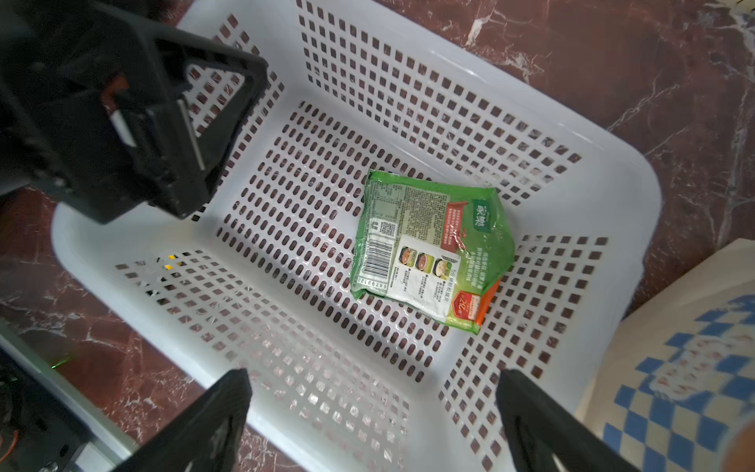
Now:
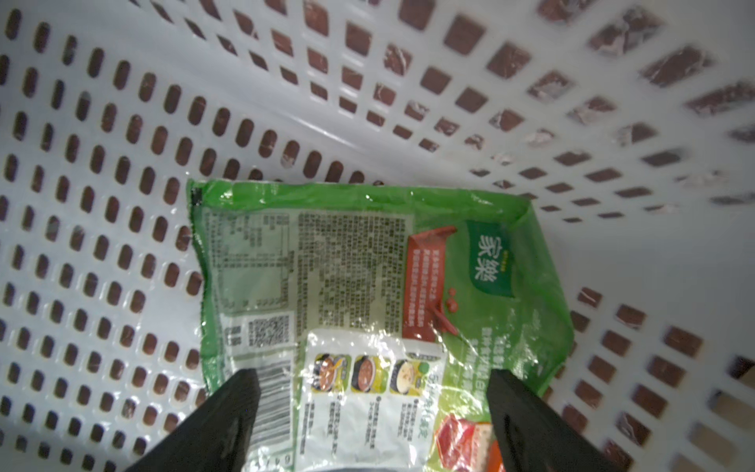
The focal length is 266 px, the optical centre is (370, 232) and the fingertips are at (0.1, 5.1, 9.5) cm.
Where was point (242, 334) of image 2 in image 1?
[378, 226]
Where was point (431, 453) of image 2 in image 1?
[448, 311]
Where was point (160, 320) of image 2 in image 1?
[339, 223]
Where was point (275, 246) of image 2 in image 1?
[395, 196]
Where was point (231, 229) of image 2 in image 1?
[381, 187]
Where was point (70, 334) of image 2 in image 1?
[304, 223]
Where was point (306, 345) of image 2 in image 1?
[399, 240]
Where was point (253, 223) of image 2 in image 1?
[389, 186]
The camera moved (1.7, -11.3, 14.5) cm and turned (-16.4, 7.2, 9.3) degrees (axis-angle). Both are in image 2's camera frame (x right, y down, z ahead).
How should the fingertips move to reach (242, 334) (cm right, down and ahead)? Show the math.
In image 1: (378, 226)
Lens distortion: small
Corrected for the turn = (378, 226) rotated by (16.4, -7.2, -9.3) degrees = (336, 149)
Parallax in y = 149 - 334 = -185 px
Pixels from centre = 149 - 232 = -83 px
Depth = (focal length * move down - pixels from centre * move ahead) / parallax = (266 * (-11.3) - (-83) * 14.5) / (-185) = (-3005.8 - (-1203.5)) / (-185) = -1802.3 / (-185) = 9.7 cm
Right of the camera ~ -4.7 cm
Down from the camera ~ 3.5 cm
Offset = (right, down, depth) - fingertips = (-4.7, 3.5, 9.7) - (0.1, 5.1, 9.5) = (-4.8, -1.6, 0.2) cm
Between the fingers? maybe
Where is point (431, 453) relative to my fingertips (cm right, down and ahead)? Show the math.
In image 1: (448, 311)
Lens distortion: small
Corrected for the turn = (448, 311) rotated by (16.4, -7.2, -9.3) degrees = (416, 222)
Parallax in y = 222 - 453 = -231 px
Pixels from centre = 222 - 232 = -10 px
Depth = (focal length * move down - pixels from centre * move ahead) / parallax = (266 * (-11.3) - (-10) * 14.5) / (-231) = (-3005.8 - (-145)) / (-231) = -2860.8 / (-231) = 12.4 cm
Right of the camera ~ 2.8 cm
Down from the camera ~ 9.7 cm
Offset = (right, down, depth) - fingertips = (2.8, 9.7, 12.4) - (0.1, 5.1, 9.5) = (2.7, 4.6, 2.9) cm
Between the fingers? no
